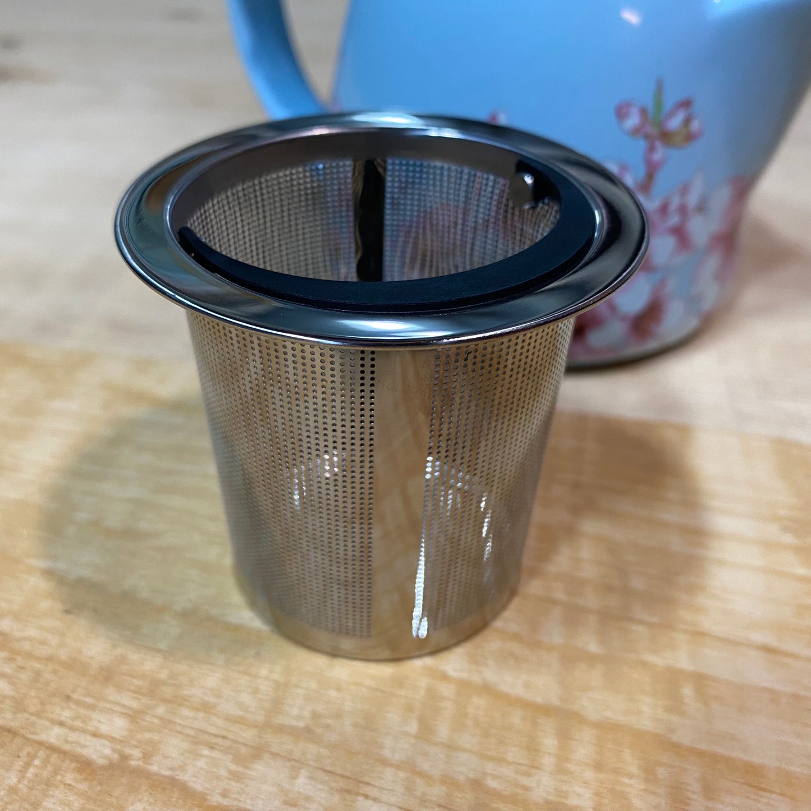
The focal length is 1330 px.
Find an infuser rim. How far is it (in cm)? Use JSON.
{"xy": [391, 303], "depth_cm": 18.9}
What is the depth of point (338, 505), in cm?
21.0
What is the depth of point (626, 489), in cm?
27.0
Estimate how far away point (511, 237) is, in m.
0.242
